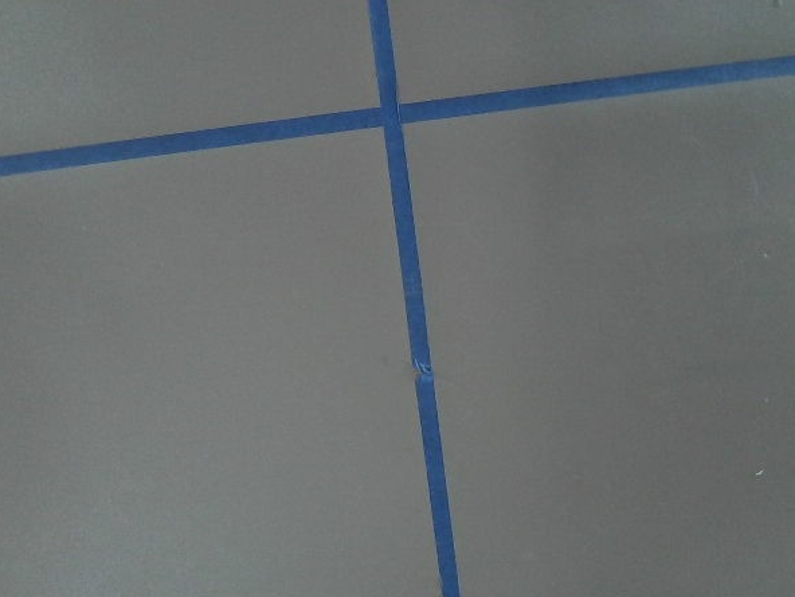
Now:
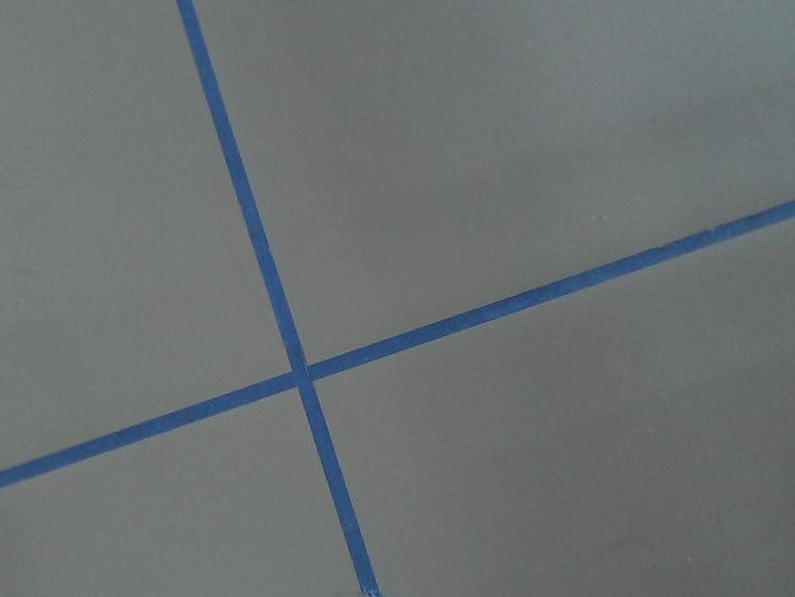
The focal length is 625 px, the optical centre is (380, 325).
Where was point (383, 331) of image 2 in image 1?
[495, 81]
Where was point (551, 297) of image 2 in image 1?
[695, 83]
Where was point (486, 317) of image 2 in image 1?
[616, 91]
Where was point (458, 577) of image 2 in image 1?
[517, 369]
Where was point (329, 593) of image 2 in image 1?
[376, 358]
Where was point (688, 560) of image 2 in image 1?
[762, 401]
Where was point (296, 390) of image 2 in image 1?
[381, 130]
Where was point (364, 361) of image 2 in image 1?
[466, 112]
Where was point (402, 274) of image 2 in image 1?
[531, 18]
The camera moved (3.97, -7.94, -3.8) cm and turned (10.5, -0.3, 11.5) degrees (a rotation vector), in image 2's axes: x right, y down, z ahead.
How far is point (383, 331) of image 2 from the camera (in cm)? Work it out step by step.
Same point in image 1: (495, 81)
Lens distortion: small
Without the rotation = (495, 81) rotated by (-10.5, 0.3, -11.5) degrees = (455, 188)
Disparity in y = 188 - 331 = -143 px
Pixels from centre = 188 - 325 = -137 px
Depth = (focal length * move down - pixels from centre * move ahead) / disparity = (625 * (-7.94) - (-137) * (-3.8)) / (-143) = (-4962.5 - 520.6) / (-143) = -5483.1 / (-143) = 38.3 cm
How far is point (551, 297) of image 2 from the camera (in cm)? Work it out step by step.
Same point in image 1: (695, 83)
Lens distortion: small
Without the rotation = (695, 83) rotated by (-10.5, 0.3, -11.5) degrees = (640, 152)
Disparity in y = 152 - 297 = -145 px
Pixels from centre = 152 - 325 = -173 px
Depth = (focal length * move down - pixels from centre * move ahead) / disparity = (625 * (-7.94) - (-173) * (-3.8)) / (-145) = (-4962.5 - 657.4) / (-145) = -5619.9 / (-145) = 38.8 cm
